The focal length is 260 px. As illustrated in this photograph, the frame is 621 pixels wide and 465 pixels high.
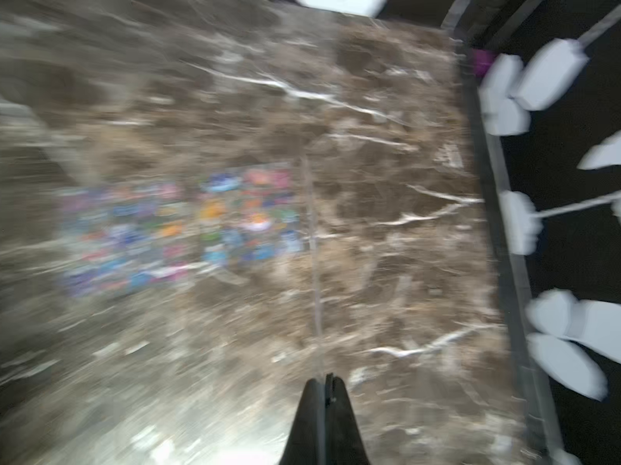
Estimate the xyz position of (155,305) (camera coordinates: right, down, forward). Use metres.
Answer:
(-0.167, 0.074, 0.287)

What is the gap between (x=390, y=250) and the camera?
35.1cm

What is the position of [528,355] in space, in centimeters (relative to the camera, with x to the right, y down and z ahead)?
(33.2, 17.5, 37.7)

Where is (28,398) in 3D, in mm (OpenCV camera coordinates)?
(-264, 146, 252)

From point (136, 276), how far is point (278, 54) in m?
0.331

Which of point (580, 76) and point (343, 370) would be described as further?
point (580, 76)

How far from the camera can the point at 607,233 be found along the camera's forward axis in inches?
12.62

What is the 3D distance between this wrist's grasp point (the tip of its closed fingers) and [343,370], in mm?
239

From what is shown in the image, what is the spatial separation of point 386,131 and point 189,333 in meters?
0.362

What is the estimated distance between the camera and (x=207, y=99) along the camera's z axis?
34.7cm

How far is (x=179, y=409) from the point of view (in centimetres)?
27.1

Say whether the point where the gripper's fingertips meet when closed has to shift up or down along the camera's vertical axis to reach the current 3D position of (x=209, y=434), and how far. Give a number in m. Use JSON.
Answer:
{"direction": "down", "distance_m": 0.143}

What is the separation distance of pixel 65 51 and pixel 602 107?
2.191 ft

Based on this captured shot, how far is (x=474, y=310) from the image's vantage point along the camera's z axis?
35.5 cm

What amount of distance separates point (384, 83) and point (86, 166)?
0.409m

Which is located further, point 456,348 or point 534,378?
point 534,378

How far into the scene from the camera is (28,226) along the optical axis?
28.2cm

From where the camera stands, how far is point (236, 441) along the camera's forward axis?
0.897 feet

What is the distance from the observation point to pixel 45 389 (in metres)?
0.255

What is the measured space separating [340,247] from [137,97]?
0.305 metres

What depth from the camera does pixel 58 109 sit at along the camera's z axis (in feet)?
1.024

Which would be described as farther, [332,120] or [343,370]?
[332,120]

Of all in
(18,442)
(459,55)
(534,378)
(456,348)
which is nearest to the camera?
(18,442)

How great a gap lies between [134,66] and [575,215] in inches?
24.38

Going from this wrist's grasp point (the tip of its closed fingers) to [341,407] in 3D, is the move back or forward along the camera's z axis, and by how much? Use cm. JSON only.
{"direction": "back", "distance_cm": 2.0}

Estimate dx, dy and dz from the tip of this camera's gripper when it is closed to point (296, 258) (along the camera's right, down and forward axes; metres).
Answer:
(-0.021, -0.022, 0.232)

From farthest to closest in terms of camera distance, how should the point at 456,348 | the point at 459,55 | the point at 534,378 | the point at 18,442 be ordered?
1. the point at 459,55
2. the point at 534,378
3. the point at 456,348
4. the point at 18,442
